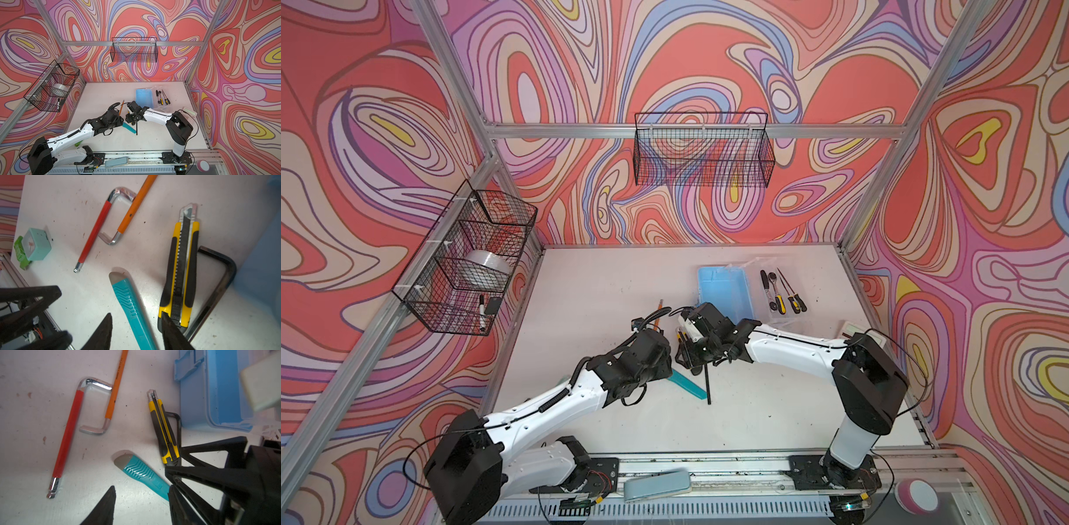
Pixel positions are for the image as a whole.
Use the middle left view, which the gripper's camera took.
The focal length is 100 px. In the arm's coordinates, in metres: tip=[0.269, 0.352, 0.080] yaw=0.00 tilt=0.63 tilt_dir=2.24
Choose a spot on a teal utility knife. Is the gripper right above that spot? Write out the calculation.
Teal utility knife: pixel (129, 300)
Spot straight below the gripper: (151, 296)
Error right in the picture ≈ -0.031 m
Error up in the picture ≈ -0.006 m
Picture right, in the arm's axes = (cos(yaw), sin(yaw)) = (cos(0.00), sin(0.00)) = (1.000, 0.000)
Picture up, in the arm's axes = (-sin(yaw), cos(yaw)) = (0.000, 1.000)
Move = error right × picture right + error up × picture up = -0.031 × (1.000, 0.000) + (-0.006) × (0.000, 1.000) = (-0.031, -0.006) m
New position = tip + move = (0.269, 0.352) + (-0.031, -0.006) = (0.238, 0.346) m
Distance to move = √((-0.031)² + (-0.006)²) = 0.032 m
Lined up (within 0.02 m)? 0.032 ≥ 0.02, so no
